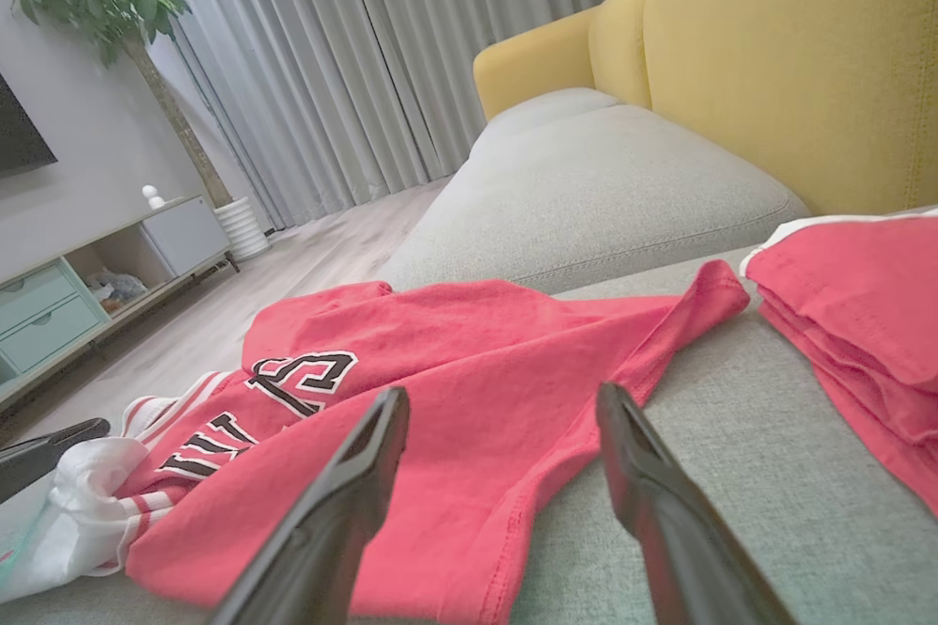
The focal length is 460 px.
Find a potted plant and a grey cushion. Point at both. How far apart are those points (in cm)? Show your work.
Potted plant: pixel (117, 16), depth: about 238.5 cm
Grey cushion: pixel (601, 196), depth: about 56.8 cm
Gap across the image: about 275.3 cm
Depth gap = 238.5 - 56.8 = 181.7 cm
Distance = sqrt(gap across the image^2 + depth gap^2) = sqrt(275.3^2 + 181.7^2) = 329.9 cm
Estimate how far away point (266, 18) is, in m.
2.976
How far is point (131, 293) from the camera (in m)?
2.258
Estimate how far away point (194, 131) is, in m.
3.012
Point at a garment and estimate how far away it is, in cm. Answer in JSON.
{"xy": [501, 354], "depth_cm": 21.6}
